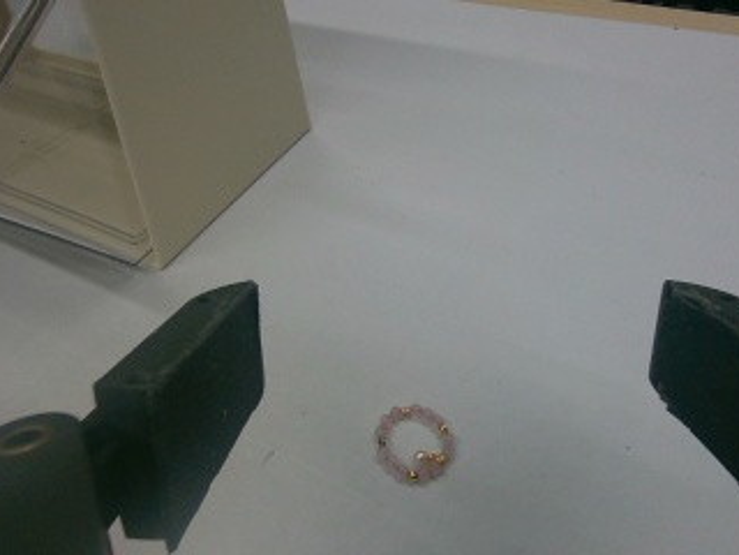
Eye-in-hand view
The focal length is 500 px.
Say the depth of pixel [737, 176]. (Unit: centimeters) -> 23.2 centimeters
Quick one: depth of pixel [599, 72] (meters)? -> 0.308 meters
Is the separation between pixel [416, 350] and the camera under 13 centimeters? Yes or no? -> no
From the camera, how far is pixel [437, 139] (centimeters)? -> 27.9 centimeters
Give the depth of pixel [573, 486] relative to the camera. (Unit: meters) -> 0.149 meters
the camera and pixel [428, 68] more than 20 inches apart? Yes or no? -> no
